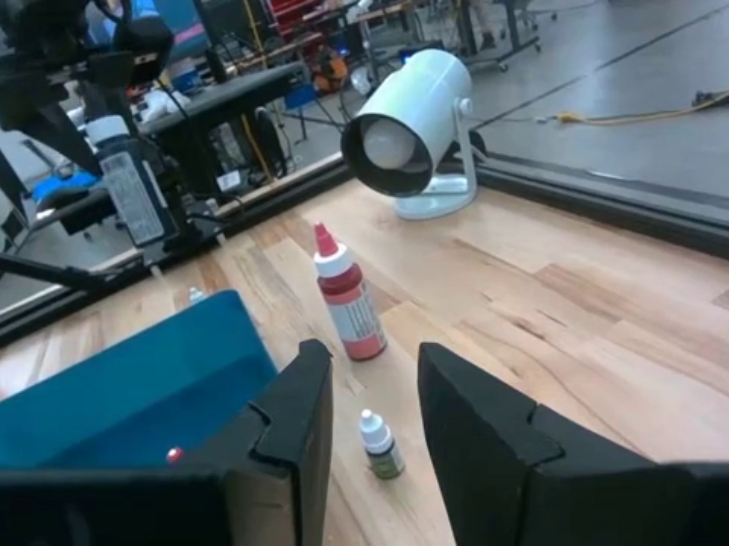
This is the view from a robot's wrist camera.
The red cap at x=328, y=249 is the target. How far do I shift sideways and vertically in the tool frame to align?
left: 1.1 cm and down: 5.4 cm
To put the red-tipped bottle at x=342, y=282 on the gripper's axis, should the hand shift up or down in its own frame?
down
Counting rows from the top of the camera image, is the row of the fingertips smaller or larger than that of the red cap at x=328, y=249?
larger
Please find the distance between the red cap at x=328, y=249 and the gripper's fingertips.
26.0 cm
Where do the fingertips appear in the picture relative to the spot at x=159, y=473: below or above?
above
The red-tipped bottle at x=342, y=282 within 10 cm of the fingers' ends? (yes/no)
no
